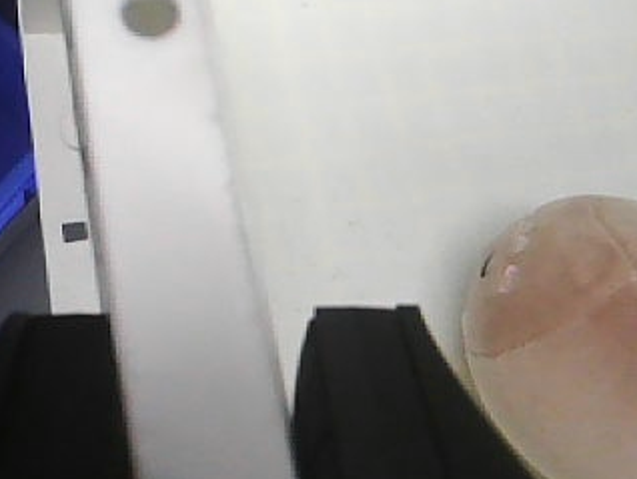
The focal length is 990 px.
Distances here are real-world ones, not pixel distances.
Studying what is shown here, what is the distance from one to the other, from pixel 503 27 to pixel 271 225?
12.7cm

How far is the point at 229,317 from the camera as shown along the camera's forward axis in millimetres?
90

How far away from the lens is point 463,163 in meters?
0.35

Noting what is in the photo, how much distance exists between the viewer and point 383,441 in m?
0.09

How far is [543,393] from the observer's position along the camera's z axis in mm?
284

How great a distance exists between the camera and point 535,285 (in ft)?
0.94

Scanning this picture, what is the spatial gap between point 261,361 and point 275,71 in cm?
26.4

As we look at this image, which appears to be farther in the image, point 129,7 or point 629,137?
point 629,137

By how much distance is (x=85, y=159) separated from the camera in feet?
0.30

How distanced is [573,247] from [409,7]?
12.5 centimetres

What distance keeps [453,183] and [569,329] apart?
8.3cm

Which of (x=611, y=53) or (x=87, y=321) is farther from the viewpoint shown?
(x=611, y=53)

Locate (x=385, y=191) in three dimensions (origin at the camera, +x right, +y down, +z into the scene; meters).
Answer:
(0.023, -0.017, 0.343)

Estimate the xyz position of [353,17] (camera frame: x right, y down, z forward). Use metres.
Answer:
(0.013, -0.082, 0.363)

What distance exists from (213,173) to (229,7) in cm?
26.5

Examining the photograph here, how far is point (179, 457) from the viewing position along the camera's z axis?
0.09m

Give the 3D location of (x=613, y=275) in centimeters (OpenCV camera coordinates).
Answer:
(8.1, 0.9, 28.8)

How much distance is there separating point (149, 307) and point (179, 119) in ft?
0.06

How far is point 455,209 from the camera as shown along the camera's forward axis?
13.64 inches

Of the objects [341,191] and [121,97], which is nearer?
[121,97]

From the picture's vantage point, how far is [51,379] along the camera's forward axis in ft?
0.30
